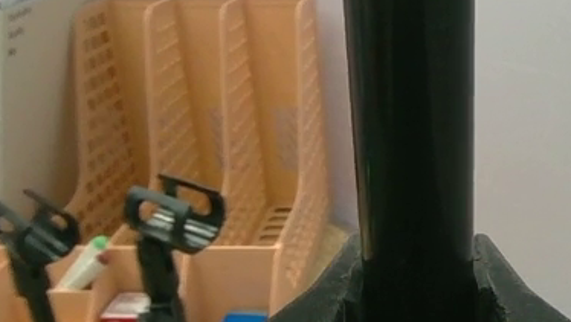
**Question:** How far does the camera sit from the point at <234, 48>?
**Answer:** Roughly 76.1 centimeters.

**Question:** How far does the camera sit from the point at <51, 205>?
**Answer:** Roughly 49.2 centimeters.

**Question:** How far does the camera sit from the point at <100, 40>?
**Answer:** Roughly 81.9 centimeters.

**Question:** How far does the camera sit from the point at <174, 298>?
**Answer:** Roughly 45.0 centimeters.

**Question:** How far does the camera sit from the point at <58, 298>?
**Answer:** Roughly 62.4 centimeters.

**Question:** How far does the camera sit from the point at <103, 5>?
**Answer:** Roughly 81.4 centimeters.

